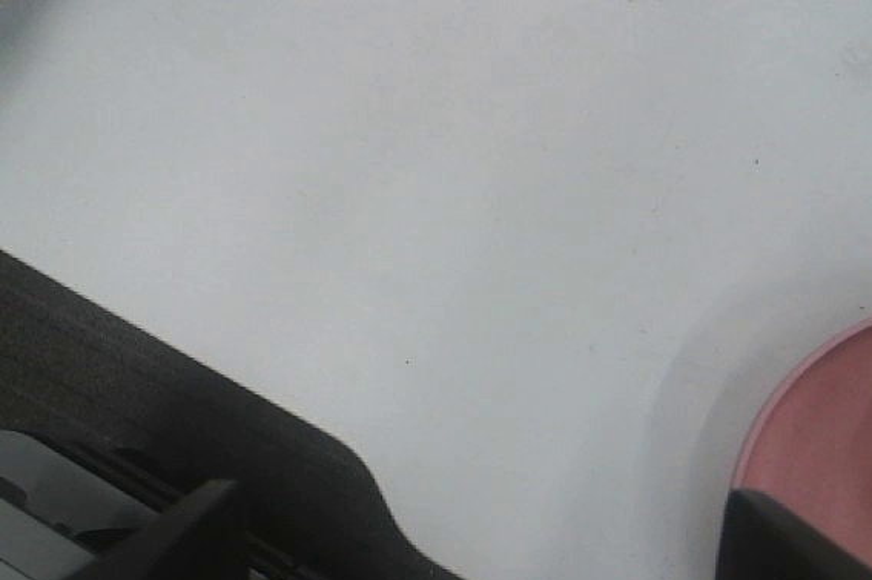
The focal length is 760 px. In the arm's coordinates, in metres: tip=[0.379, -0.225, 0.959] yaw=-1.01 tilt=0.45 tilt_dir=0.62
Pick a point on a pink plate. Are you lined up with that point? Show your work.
Pink plate: at (826, 444)
Spot straight below the gripper: (494, 453)
Gap right in the picture ≈ 0.142 m
Gap up in the picture ≈ 0.006 m
Picture right, in the arm's axes = (cos(yaw), sin(yaw)) = (cos(-1.01), sin(-1.01)) = (0.532, -0.847)
Picture up, in the arm's axes = (-sin(yaw), cos(yaw)) = (0.847, 0.532)
Move = gap right × picture right + gap up × picture up = 0.142 × (0.532, -0.847) + 0.006 × (0.847, 0.532) = (0.081, -0.117) m
Target = tip + move = (0.379, -0.225) + (0.081, -0.117) = (0.460, -0.342) m
Distance to move = √(0.081² + (-0.117)²) = 0.142 m
Lined up (within 0.02 m)? 0.142 ≥ 0.02, so no
